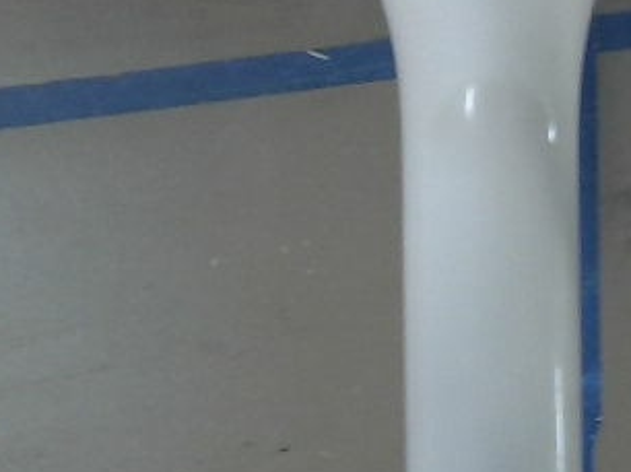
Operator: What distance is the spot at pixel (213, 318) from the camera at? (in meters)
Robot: 0.264 meters
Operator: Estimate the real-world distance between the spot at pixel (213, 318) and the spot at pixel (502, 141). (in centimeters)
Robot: 16.2 centimeters
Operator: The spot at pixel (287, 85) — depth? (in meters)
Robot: 0.243 meters
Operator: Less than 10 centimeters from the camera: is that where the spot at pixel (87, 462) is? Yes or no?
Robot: No
